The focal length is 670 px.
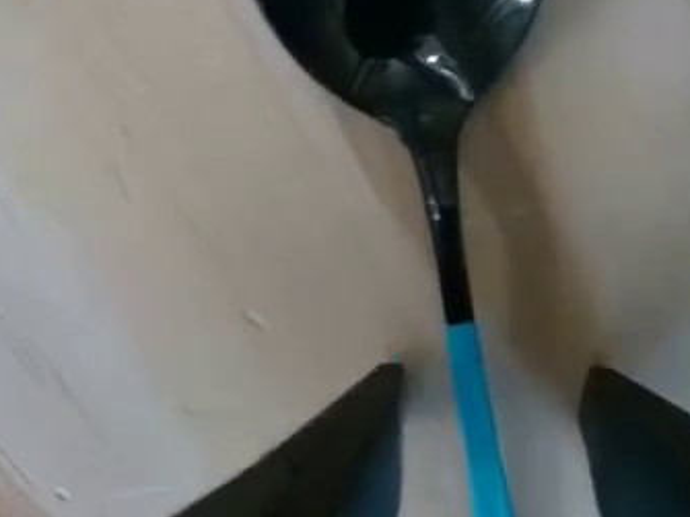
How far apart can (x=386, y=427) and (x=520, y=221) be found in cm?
3.2

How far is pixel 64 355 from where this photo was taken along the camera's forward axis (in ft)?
0.334

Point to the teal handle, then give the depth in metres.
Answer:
(489, 505), 0.097 metres

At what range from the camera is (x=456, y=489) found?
0.100 metres

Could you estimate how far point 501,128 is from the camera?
85 mm

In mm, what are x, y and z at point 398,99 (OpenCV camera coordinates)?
(7, -19, 83)

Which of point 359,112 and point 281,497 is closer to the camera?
point 281,497

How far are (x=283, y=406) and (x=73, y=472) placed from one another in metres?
0.034

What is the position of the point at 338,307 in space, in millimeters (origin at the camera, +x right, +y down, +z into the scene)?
(0, 7, 94)

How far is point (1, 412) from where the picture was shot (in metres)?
0.105

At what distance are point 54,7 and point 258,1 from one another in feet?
0.091

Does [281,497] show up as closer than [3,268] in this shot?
Yes

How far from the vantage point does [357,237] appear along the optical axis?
0.091m

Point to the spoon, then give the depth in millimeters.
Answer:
(439, 217), 88 millimeters

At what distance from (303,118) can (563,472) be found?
6.2 cm

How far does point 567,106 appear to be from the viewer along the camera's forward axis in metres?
0.083

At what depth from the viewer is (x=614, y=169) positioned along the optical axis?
84mm

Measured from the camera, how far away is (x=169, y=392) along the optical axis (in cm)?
10.1
